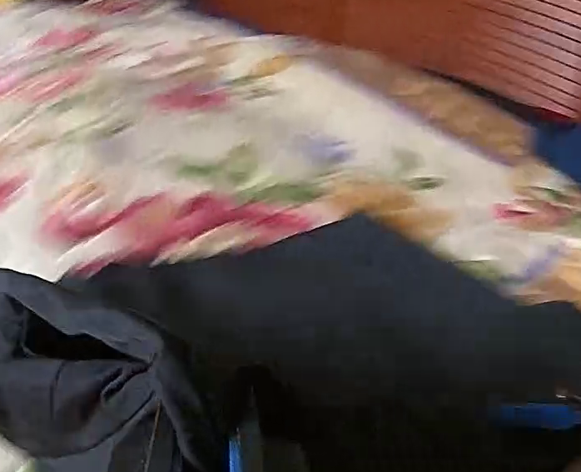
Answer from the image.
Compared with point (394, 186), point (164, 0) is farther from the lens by 34.0 inches.
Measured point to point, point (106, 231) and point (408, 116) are 18.7 inches apart.
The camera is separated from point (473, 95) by 31.5 inches.
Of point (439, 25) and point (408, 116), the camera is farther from point (439, 25).
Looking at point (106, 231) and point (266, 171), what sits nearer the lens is point (106, 231).
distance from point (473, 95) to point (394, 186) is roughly 12.3 inches
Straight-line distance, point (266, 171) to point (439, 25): 23.4 inches.
